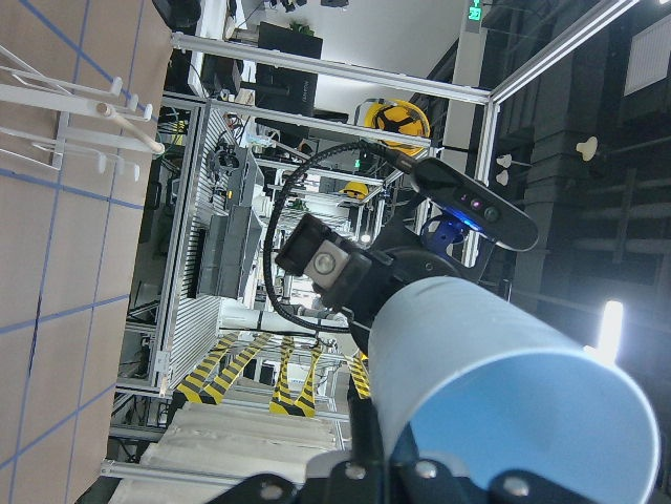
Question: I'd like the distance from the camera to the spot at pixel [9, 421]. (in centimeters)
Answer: 82.2 centimeters

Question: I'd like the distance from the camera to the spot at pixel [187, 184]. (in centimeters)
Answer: 191.7 centimeters

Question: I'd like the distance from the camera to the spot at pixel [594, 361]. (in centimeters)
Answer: 13.2 centimeters

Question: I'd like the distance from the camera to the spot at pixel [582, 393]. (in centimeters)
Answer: 15.6 centimeters

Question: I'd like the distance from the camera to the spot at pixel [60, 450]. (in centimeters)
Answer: 104.2 centimeters

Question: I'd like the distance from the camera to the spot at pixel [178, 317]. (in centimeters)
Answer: 199.8 centimeters

